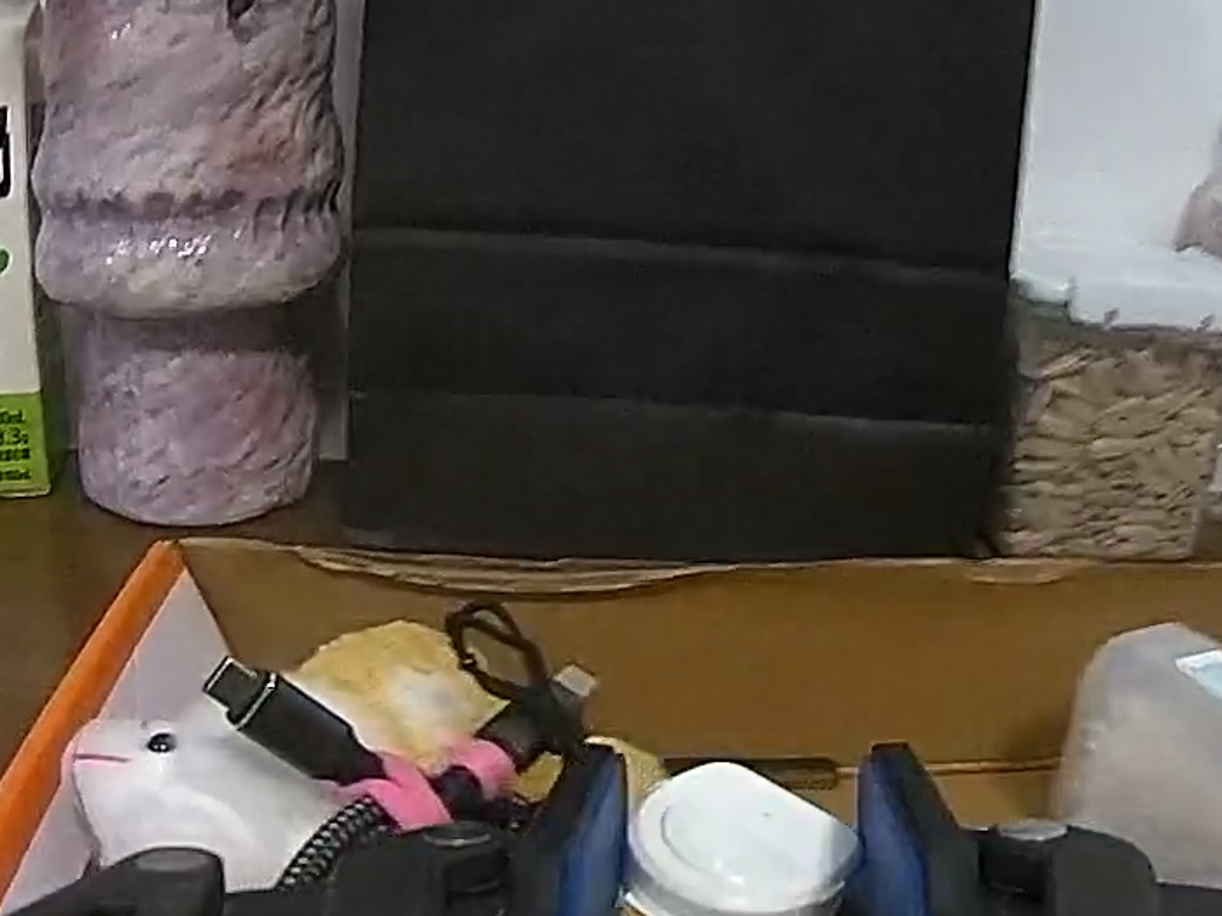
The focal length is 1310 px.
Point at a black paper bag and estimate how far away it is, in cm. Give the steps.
Position in the image: (698, 144)
Edges: (356, 128), (1019, 171)
Apparent size = √((1019 − 356)² + (171 − 128)²) = 664 px
Actual size ≈ 25.3 cm
Depth = focal length × actual size / apparent size = 1310 × 25.3 / 664 = 49.9 cm
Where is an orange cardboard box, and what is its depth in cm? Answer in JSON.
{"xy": [34, 791], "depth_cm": 22.6}
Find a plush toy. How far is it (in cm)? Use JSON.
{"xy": [156, 773], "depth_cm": 21.6}
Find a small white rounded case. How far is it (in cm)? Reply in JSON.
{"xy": [742, 855], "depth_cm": 14.6}
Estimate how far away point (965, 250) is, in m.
0.495
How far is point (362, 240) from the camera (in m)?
0.481
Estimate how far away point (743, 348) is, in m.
0.505
